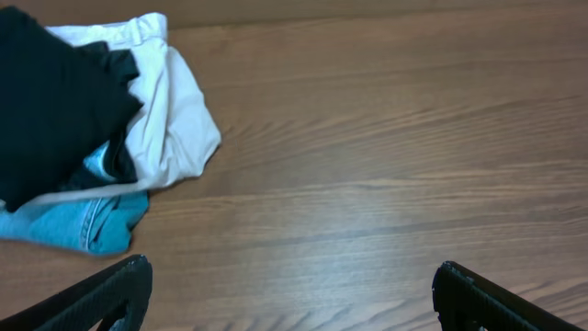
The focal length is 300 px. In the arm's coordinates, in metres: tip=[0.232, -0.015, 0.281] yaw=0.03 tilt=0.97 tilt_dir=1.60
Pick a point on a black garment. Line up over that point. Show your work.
Black garment: at (68, 106)
Spot straight below the gripper: (290, 316)
Error right in the image ≈ -0.260 m
Error up in the image ≈ 0.206 m
Image right, in the arm's axes = (cos(yaw), sin(yaw)) = (cos(0.03), sin(0.03)) = (1.000, 0.030)
Image up, in the arm's axes = (-sin(yaw), cos(yaw)) = (-0.030, 1.000)
Move = error right × image right + error up × image up = -0.260 × (1.000, 0.030) + 0.206 × (-0.030, 1.000) = (-0.266, 0.198) m
New position = tip + move = (0.232, -0.015) + (-0.266, 0.198) = (-0.034, 0.183) m
Length of the move = √((-0.266)² + 0.198²) = 0.332 m
Lined up before moving (within 0.02 m)? 0.332 ≥ 0.02, so no
